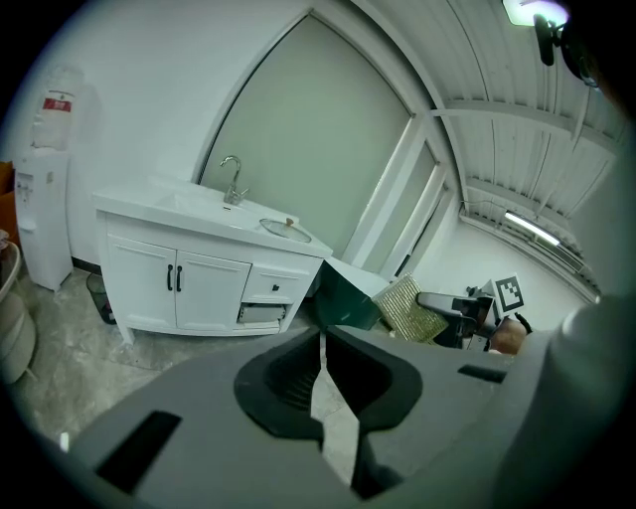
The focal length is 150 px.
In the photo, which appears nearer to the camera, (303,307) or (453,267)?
(303,307)

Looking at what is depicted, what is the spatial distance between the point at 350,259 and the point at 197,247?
61.05 inches

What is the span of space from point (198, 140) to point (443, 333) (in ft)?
4.11

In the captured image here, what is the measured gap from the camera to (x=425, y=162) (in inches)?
71.91

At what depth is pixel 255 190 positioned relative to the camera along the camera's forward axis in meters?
1.03

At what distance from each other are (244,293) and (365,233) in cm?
142.1

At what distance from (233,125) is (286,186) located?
59.4 centimetres

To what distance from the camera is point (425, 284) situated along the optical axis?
11.362 ft

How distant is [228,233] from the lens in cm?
48.2

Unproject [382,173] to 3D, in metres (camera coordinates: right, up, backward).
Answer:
(0.735, 0.940, -1.562)

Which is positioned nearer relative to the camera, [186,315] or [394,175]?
[186,315]

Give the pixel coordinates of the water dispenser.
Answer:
(41, 198)

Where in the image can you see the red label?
(57,103)

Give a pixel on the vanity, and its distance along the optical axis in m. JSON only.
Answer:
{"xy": [199, 273], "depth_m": 0.501}

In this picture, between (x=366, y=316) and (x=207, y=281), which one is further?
(x=366, y=316)

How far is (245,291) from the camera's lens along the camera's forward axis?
25.13 inches

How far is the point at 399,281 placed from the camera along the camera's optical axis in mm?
255

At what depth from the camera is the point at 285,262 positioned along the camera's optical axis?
0.68 metres

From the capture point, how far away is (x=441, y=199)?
8.154 ft

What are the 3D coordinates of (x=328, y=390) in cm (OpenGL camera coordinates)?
(5.9, -88.9, -77.4)
